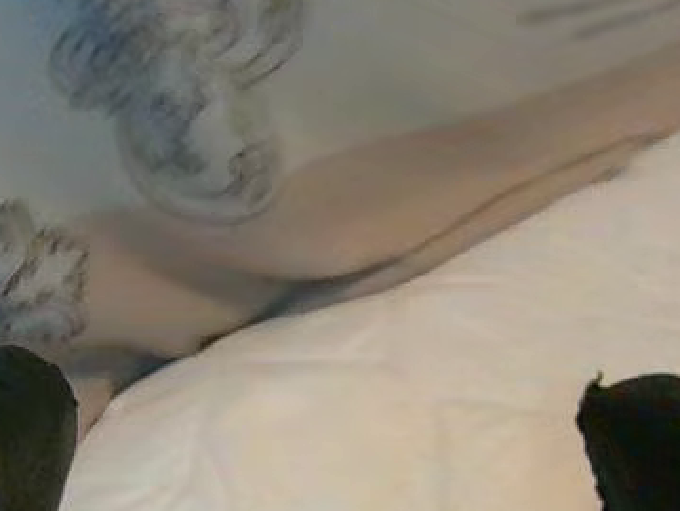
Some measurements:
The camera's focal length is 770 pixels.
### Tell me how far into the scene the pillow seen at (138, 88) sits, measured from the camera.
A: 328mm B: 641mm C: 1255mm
A

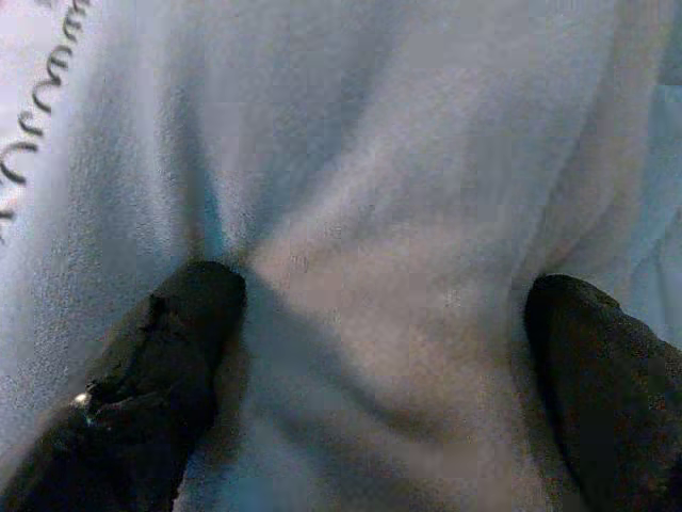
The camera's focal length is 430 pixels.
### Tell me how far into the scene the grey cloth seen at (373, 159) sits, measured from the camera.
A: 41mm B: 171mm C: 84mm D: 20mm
C

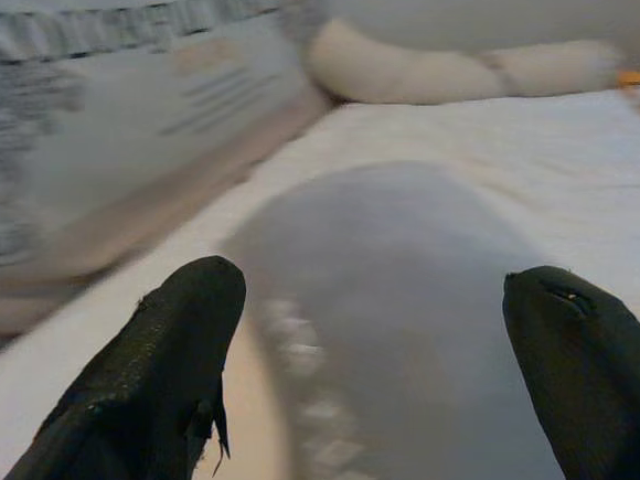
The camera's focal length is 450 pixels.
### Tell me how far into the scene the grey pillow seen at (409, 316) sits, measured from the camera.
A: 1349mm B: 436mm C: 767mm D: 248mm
D

